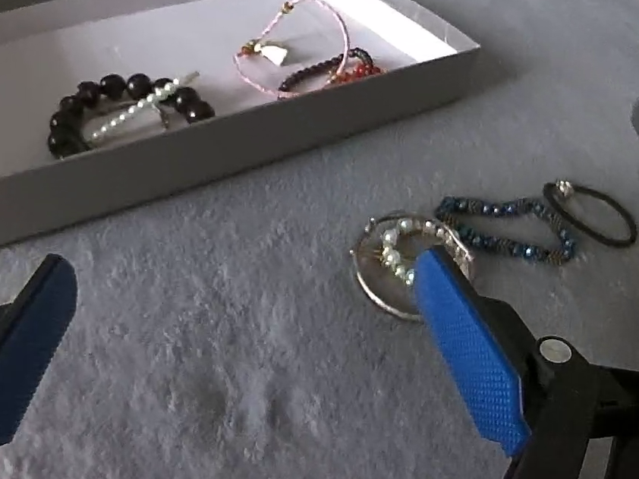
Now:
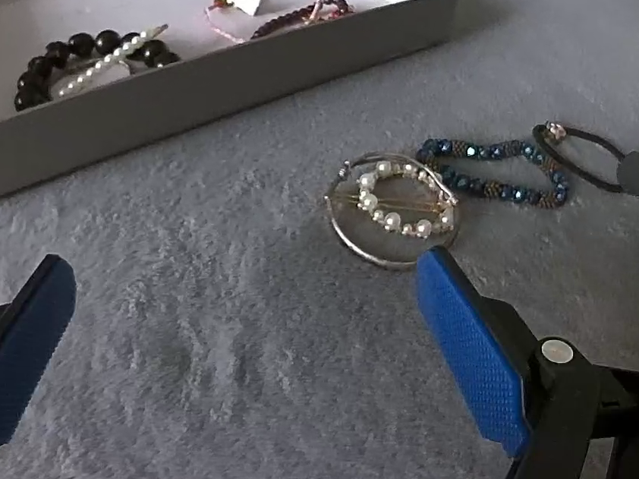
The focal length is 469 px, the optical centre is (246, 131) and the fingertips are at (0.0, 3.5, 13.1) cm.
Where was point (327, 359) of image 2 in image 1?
[352, 404]
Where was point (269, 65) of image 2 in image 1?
[298, 121]
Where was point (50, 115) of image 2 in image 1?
[87, 162]
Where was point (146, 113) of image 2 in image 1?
[180, 163]
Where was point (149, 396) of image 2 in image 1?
[187, 435]
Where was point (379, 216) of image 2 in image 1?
[401, 271]
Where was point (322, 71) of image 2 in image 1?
[348, 126]
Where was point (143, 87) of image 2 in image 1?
[178, 139]
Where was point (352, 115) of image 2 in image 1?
[376, 171]
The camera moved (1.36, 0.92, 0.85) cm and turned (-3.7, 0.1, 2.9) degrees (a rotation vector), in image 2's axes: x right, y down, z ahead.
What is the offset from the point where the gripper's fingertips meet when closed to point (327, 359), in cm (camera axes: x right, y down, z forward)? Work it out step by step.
Match in image 1: (352, 404)
Lens distortion: too large to triangulate
Estimated depth: about 12.4 cm
Right of the camera: about 2.4 cm
Down from the camera: about 6.6 cm
Offset = (right, down, depth) - fingertips = (2.4, 6.6, 12.4) - (0.0, 3.5, 13.1) = (2.4, 3.1, -0.7) cm
Between the fingers? no
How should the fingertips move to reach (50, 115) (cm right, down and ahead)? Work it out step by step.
Match in image 1: (87, 162)
Lens distortion: too large to triangulate
Estimated depth: about 15.4 cm
Right of the camera: about -6.9 cm
Down from the camera: about -0.6 cm
Offset = (right, down, depth) - fingertips = (-6.9, -0.6, 15.4) - (0.0, 3.5, 13.1) = (-6.9, -4.1, 2.3) cm
Between the fingers? no
